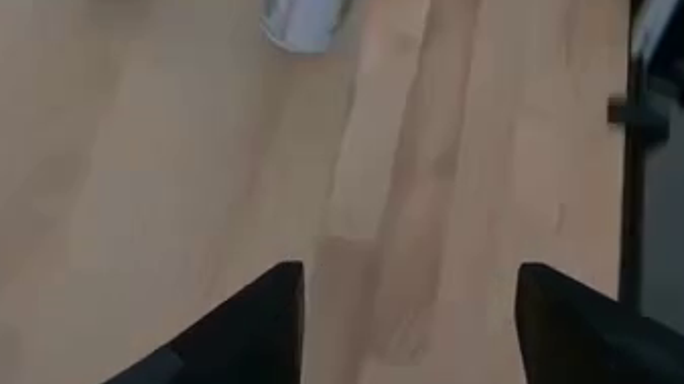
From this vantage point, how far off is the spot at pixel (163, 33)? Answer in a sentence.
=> The depth is 34.8cm.
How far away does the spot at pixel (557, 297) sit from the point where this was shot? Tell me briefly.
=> Around 9.1cm.
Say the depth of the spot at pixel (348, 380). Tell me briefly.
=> 45.8cm, roughly.
